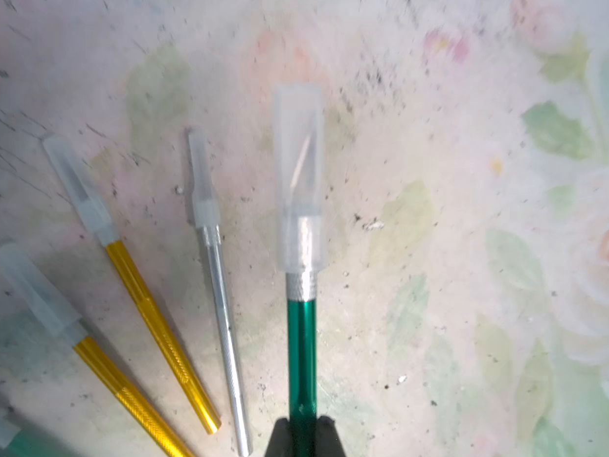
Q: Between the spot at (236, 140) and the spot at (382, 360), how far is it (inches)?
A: 5.0
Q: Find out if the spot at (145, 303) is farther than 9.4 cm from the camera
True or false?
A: true
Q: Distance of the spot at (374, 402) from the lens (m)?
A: 0.169
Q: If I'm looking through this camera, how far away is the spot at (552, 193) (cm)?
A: 19.1
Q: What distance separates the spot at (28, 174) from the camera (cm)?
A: 14.1
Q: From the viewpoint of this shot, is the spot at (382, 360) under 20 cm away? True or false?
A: true
